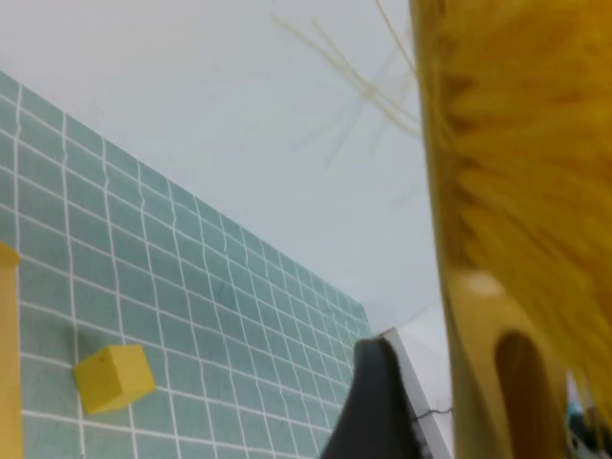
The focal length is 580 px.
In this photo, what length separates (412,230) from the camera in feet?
2.95

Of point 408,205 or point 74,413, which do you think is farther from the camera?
point 408,205

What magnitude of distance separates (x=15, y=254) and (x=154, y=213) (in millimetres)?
234

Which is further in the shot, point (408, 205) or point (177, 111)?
point (408, 205)

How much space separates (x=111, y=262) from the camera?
21.91 inches

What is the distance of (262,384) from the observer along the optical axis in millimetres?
677

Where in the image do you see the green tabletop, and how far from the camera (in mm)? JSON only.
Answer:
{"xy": [191, 316], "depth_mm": 625}

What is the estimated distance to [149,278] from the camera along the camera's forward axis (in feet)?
1.95

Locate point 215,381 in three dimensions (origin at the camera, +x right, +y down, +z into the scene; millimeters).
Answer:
(-89, 148, 597)

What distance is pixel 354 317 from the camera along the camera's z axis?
41.24 inches

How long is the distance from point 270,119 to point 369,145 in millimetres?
143

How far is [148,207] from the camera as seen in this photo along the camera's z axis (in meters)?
0.66

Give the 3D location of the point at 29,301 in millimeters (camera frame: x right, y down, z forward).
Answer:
(-205, 48, 438)

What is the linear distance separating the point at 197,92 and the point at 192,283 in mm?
214

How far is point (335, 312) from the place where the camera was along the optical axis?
1021mm

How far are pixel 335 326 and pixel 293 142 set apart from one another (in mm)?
407

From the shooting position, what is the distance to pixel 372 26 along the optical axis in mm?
586
